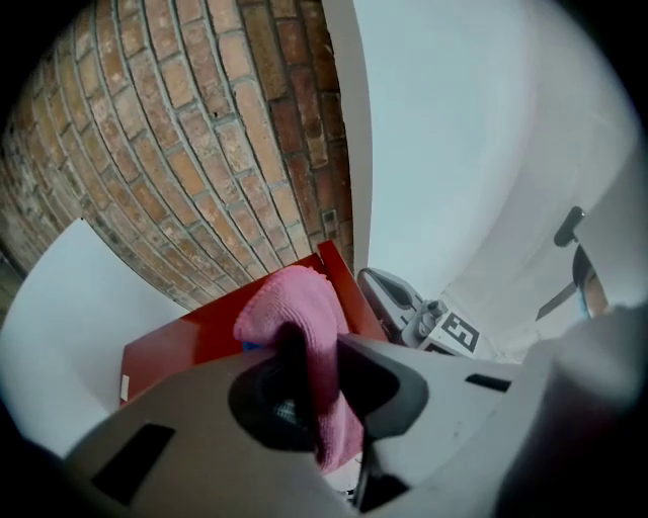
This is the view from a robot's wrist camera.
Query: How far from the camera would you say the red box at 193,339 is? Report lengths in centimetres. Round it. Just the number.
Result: 17
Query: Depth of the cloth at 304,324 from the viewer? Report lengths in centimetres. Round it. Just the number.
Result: 9
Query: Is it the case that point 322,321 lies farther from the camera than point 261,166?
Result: nope
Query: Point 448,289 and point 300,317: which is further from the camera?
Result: point 448,289
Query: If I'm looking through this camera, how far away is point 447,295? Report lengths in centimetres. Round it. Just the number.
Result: 174
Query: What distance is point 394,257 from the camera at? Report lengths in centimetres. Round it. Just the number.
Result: 52
